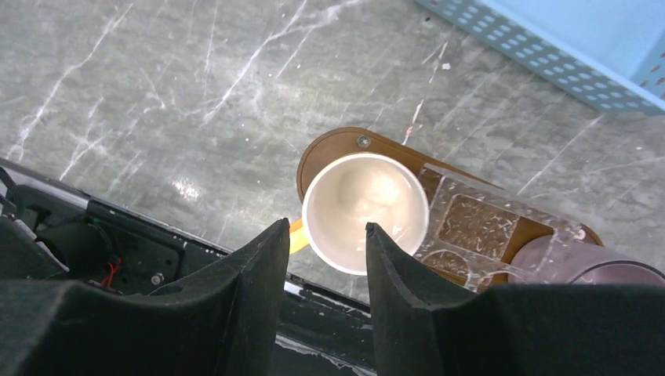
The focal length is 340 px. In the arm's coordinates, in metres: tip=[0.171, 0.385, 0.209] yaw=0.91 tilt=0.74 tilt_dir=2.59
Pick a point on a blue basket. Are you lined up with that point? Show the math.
Blue basket: pixel (590, 42)
Where the gripper would land if it went straight down: (350, 186)
Gap right in the image ≈ 0.219 m
Gap up in the image ≈ 0.129 m
Image right, in the arm's axes = (cos(yaw), sin(yaw)) = (cos(0.91), sin(0.91)) = (0.614, 0.790)
Image up, in the arm's axes = (-sin(yaw), cos(yaw)) = (-0.790, 0.614)
Move = gap right × image right + gap up × image up = 0.219 × (0.614, 0.790) + 0.129 × (-0.790, 0.614) = (0.033, 0.252) m
Goal = tip + move = (0.171, 0.385) + (0.033, 0.252) = (0.204, 0.637) m
Length of the move = √(0.033² + 0.252²) = 0.254 m
Lined up (within 0.02 m)? 0.254 ≥ 0.02, so no
